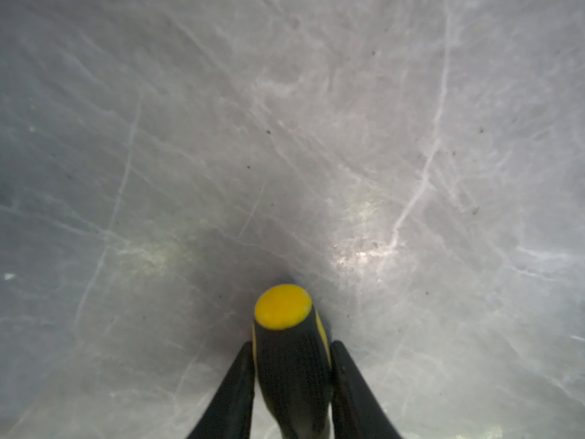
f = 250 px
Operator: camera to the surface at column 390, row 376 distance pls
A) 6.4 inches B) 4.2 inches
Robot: B
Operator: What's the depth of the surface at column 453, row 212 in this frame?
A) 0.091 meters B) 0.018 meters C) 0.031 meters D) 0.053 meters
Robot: A
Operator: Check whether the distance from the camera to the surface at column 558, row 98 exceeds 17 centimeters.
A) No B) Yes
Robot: A
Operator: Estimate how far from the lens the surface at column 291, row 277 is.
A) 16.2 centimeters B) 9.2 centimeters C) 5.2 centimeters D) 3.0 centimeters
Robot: B
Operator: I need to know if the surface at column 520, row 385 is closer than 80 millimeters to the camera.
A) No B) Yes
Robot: A
